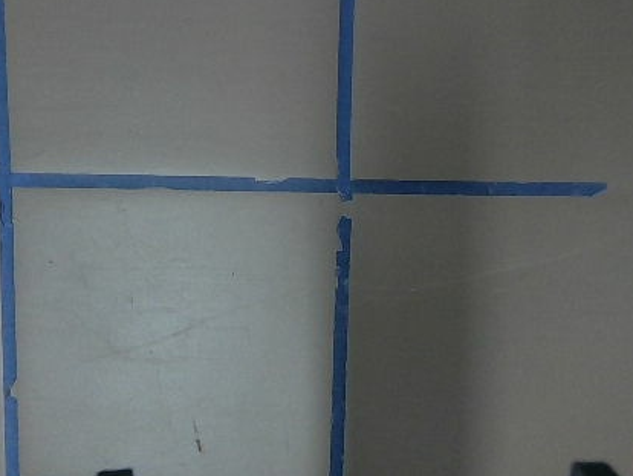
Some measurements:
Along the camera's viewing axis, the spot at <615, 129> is 50.3 centimeters out.
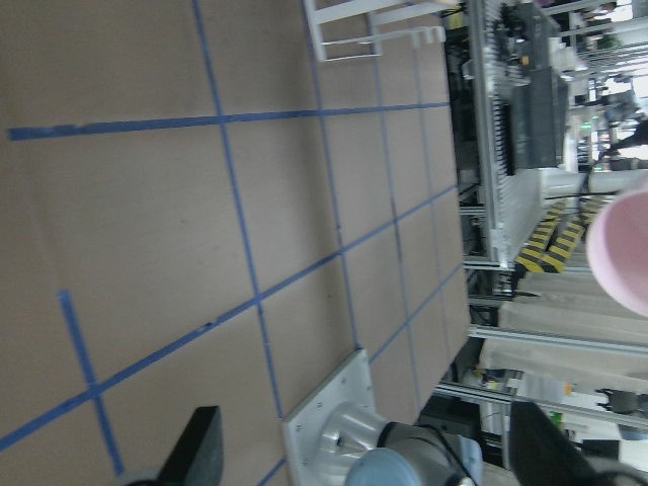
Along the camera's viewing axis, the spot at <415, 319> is 114.4 centimeters out.
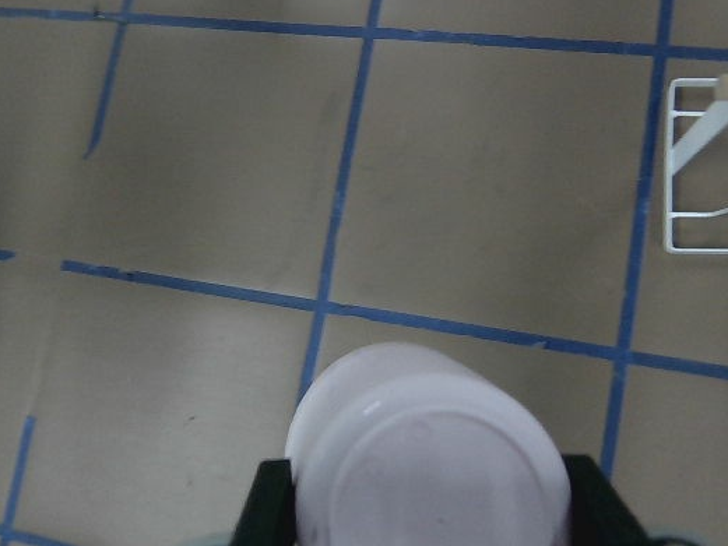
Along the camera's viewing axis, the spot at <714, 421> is 46.5 centimeters out.
